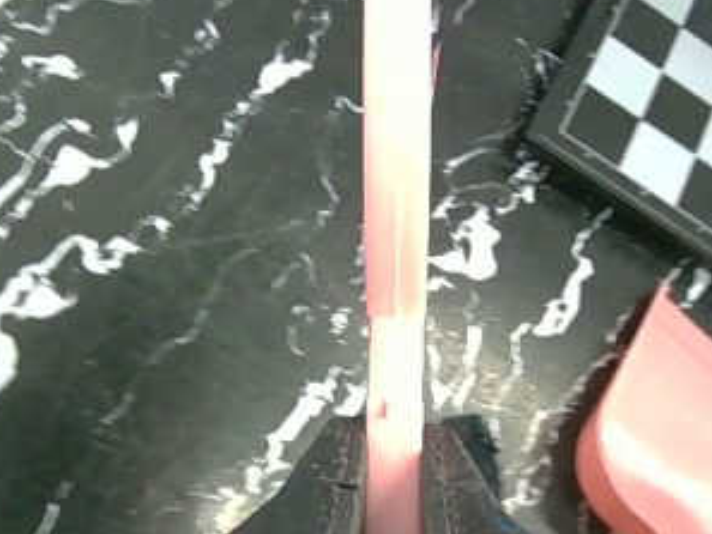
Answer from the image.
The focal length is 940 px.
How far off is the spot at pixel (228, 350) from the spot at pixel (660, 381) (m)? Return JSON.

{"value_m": 0.216}

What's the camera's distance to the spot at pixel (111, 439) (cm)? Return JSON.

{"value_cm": 38.1}

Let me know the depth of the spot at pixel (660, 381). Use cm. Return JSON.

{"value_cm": 46.2}

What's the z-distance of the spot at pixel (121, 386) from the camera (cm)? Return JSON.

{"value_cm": 38.9}

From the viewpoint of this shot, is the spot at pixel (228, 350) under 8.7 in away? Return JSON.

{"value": false}

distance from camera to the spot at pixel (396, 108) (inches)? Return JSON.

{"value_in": 5.2}

